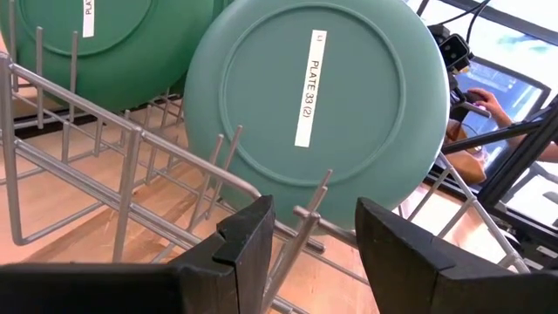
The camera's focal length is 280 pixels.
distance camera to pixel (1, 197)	22.5cm
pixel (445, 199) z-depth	57.4cm
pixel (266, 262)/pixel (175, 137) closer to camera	Pixel (266, 262)
